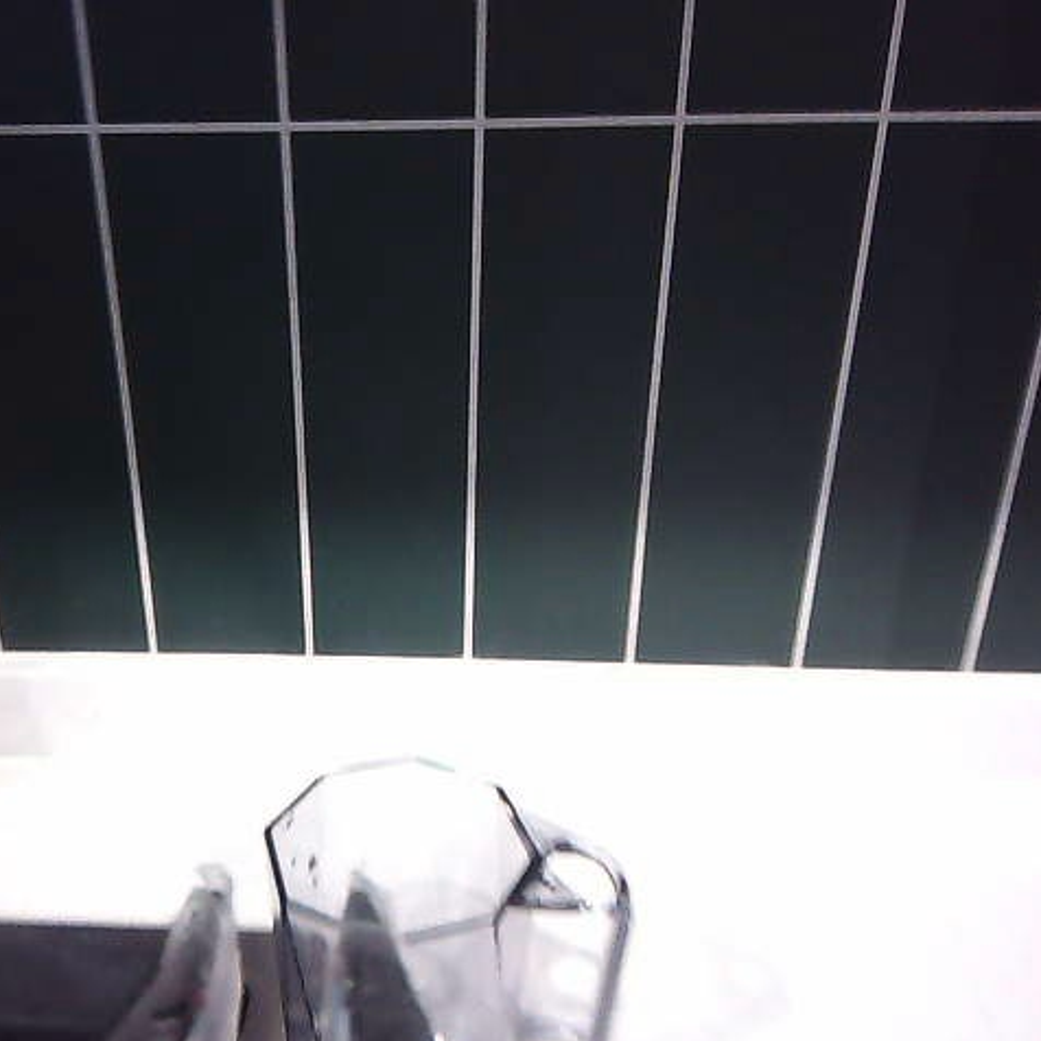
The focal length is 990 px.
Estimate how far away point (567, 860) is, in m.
0.290
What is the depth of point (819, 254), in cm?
39.4
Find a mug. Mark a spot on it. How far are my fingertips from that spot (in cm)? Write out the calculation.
Where the fingertips would meet: pixel (287, 908), depth ≈ 9.6 cm
Mug: pixel (425, 875), depth ≈ 28.9 cm
Ahead = object depth - fingertip depth = 28.9 - 9.6 = 19.3 cm
Right of the fingertips ≈ 2.2 cm
Down from the fingertips ≈ 6.6 cm
Distance = sqrt(ahead^2 + right^2 + down^2) = sqrt(19.3^2 + 2.2^2 + 6.6^2) = 20.5 cm
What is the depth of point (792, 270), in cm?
39.7
